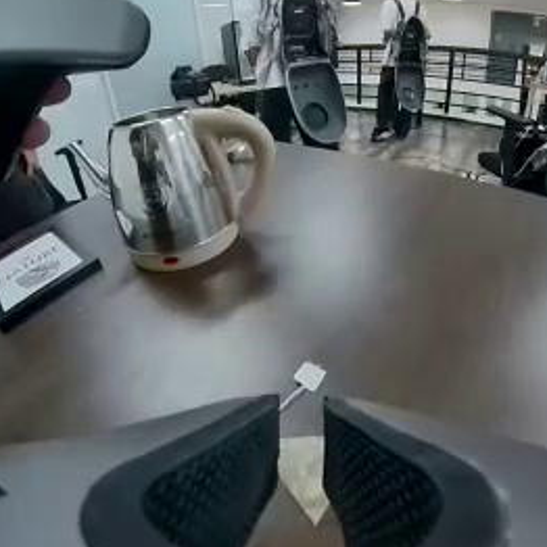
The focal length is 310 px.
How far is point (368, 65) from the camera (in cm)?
425.3
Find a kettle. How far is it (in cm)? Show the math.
Pixel: (178, 205)
Opposite edges: (155, 111), (224, 249)
Span in pixels = sqrt((224 - 155)^2 + (249 - 111)^2) = 154 px
Physical span ≈ 18.4 cm
Distance from the camera = focal length * physical span / span in pixels = 310 * 18.4 / 154 = 37.0 cm
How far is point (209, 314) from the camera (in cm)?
31.2
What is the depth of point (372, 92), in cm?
441.7
